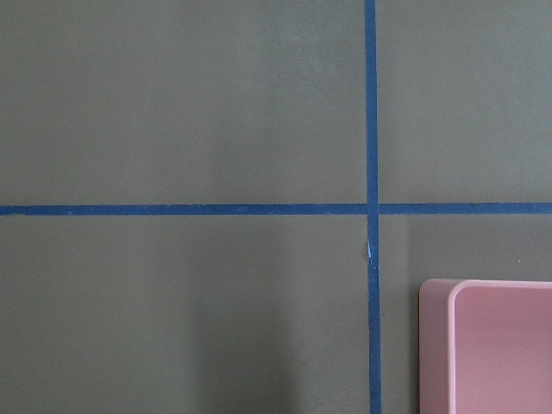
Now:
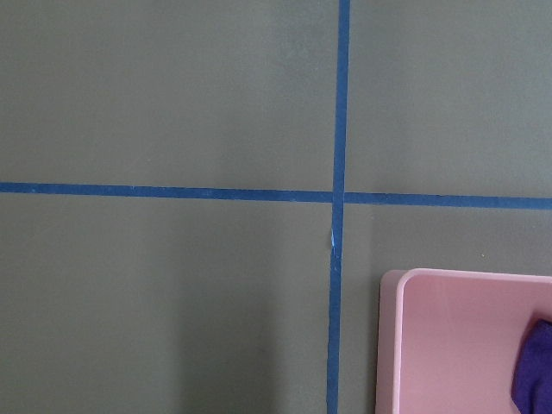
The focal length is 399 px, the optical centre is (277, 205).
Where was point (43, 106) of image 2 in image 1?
[76, 129]
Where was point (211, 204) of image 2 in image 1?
[247, 220]
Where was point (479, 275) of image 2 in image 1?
[529, 284]
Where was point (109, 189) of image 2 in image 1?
[145, 208]
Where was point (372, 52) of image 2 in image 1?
[399, 64]
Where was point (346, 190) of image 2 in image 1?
[380, 201]
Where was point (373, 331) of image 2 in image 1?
[414, 340]
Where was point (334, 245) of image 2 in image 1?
[370, 256]
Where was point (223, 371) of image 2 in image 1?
[266, 385]
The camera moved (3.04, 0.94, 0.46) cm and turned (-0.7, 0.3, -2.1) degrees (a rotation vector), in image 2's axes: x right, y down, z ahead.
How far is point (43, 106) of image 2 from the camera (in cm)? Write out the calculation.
Same point in image 1: (76, 129)
Lens distortion: small
With the camera's turn undone = (76, 129) rotated by (0.7, -0.3, 2.1) degrees = (76, 116)
Parallax in x = 76 - 43 = 33 px
Pixels from centre = 76 - 277 = -201 px
Depth = (focal length * move right - pixels from centre * move ahead) / parallax = (399 * 3.04 - (-201) * 0.46) / 33 = (1212.96 - (-92.46)) / 33 = 1305.42 / 33 = 39.6 cm
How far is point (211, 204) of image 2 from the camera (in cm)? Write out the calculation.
Same point in image 1: (247, 220)
Lens distortion: small
With the camera's turn undone = (247, 220) rotated by (0.7, -0.3, 2.1) degrees = (244, 214)
Parallax in x = 244 - 211 = 33 px
Pixels from centre = 244 - 277 = -33 px
Depth = (focal length * move right - pixels from centre * move ahead) / parallax = (399 * 3.04 - (-33) * 0.46) / 33 = (1212.96 - (-15.18)) / 33 = 1228.14 / 33 = 37.2 cm
